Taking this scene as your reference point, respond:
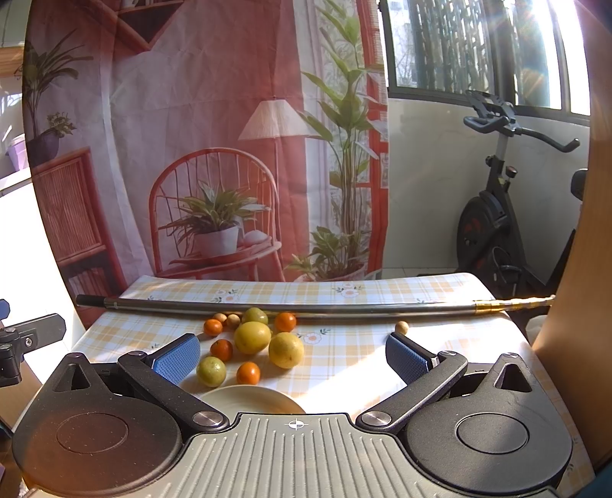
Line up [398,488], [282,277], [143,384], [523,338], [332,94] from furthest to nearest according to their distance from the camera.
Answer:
[282,277] → [332,94] → [523,338] → [143,384] → [398,488]

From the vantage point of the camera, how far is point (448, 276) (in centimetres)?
64.8

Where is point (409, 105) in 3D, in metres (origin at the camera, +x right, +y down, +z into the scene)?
(0.600, -0.835, 1.220)

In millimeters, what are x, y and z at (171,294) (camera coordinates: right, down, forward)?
(-305, 66, 666)

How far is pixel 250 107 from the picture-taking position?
2.423ft

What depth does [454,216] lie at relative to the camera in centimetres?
142.5

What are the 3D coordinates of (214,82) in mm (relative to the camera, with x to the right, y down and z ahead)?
(-223, -520, 661)

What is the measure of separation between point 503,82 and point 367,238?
135.1 centimetres

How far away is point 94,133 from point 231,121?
15.63 inches

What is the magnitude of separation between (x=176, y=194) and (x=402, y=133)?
1151 mm

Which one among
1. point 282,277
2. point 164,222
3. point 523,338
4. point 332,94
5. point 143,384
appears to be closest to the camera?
point 143,384

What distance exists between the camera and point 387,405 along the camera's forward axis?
0.063 metres

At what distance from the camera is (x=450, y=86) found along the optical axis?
3.988 ft

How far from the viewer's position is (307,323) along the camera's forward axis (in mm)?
539

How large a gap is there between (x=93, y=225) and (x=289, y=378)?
2.204 feet

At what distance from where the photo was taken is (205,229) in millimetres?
834

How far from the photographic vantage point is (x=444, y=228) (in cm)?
146.0

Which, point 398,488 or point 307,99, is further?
point 307,99

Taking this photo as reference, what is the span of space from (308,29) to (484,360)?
3.347 ft

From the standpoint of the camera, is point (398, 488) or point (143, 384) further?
point (143, 384)

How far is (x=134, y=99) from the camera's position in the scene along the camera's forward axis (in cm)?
58.1

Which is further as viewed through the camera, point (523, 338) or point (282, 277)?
point (282, 277)

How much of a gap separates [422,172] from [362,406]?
4.460ft
